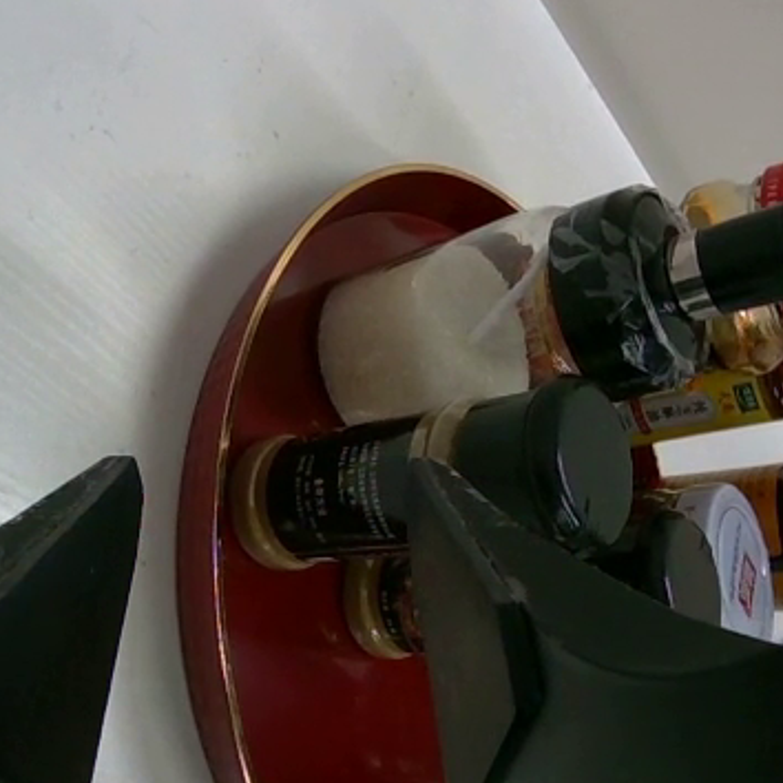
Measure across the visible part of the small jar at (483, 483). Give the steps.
Real span ≈ 10.7 cm
Edges: (238, 535), (630, 453)
Span in the image = sqrt((630 - 238)^2 + (535 - 453)^2) = 400 px
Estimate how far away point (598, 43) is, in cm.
55.1
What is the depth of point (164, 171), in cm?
26.2
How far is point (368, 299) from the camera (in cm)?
27.8
